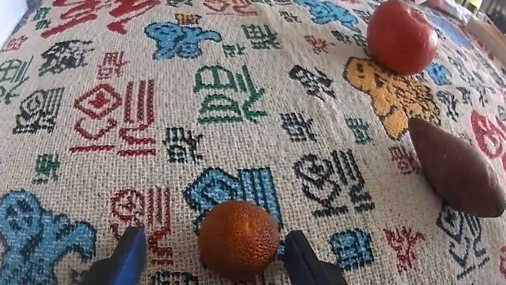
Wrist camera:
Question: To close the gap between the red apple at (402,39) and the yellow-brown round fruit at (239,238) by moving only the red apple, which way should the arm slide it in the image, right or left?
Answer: Left

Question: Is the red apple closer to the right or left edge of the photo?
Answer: Right

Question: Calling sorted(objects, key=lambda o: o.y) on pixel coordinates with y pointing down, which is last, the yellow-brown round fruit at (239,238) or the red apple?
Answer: The yellow-brown round fruit

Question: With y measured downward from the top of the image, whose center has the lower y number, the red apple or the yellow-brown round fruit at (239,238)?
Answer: The red apple

